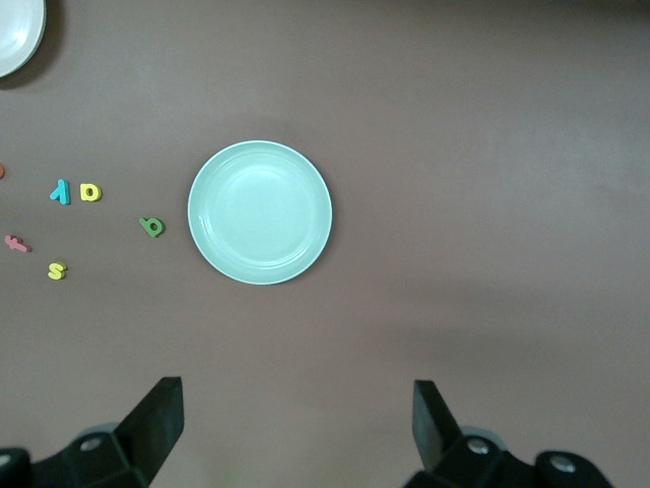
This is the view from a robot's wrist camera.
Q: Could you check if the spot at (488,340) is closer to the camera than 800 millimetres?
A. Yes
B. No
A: A
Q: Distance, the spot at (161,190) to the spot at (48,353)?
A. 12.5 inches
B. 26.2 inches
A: A
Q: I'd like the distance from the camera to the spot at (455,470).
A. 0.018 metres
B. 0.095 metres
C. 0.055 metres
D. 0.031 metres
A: B
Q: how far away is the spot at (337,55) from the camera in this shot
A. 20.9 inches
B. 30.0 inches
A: A
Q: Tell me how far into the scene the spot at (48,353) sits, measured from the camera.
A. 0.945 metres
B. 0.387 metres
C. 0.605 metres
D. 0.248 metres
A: C
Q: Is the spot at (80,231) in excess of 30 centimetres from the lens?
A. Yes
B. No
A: A
